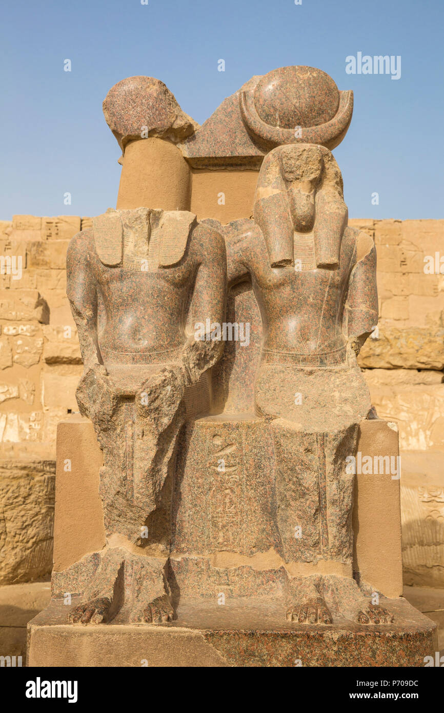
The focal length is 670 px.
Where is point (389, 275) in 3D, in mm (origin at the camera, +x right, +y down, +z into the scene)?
(2560, -1243, 10258)

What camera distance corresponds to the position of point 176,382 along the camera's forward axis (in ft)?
10.5

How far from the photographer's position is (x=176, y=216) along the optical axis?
3486 millimetres

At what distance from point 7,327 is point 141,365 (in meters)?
5.11

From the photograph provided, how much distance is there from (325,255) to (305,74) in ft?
3.73

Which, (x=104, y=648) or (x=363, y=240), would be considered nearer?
(x=104, y=648)

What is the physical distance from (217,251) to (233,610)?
1783mm

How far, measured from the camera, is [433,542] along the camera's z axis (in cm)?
564

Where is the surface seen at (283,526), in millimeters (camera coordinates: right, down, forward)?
(297, 821, 3250)

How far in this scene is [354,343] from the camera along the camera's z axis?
355 cm

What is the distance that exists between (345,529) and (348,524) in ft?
0.16

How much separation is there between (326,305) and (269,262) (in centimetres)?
38

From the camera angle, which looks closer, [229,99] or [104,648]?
[104,648]

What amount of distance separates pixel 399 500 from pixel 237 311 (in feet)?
4.40

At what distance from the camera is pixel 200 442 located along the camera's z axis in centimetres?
340

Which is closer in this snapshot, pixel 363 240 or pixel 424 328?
pixel 363 240

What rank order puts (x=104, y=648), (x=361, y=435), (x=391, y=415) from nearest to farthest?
(x=104, y=648) < (x=361, y=435) < (x=391, y=415)

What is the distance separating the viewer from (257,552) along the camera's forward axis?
338cm

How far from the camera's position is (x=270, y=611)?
10.2 ft

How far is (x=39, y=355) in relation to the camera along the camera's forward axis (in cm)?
793

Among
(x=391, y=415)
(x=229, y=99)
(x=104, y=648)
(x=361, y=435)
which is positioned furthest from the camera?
(x=391, y=415)

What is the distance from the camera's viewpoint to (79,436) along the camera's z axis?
3410 millimetres

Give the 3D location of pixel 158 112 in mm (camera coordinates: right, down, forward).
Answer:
(-363, -1399, 3842)
